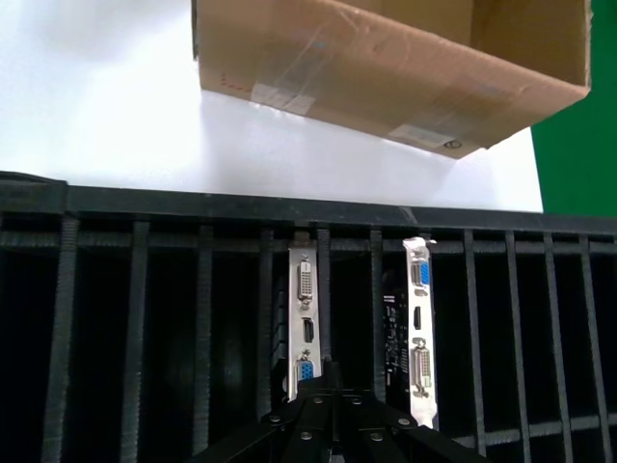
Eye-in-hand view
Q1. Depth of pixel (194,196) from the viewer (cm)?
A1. It's roughly 23.1cm from the lens.

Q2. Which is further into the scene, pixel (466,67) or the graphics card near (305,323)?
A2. Looks like pixel (466,67).

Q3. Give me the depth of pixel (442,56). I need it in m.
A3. Estimated at 0.280m.

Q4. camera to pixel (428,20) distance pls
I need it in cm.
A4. Close to 45.7cm.

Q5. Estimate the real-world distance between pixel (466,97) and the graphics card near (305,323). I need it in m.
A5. Roughly 0.235m.

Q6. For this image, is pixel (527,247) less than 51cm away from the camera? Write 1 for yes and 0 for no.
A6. 1

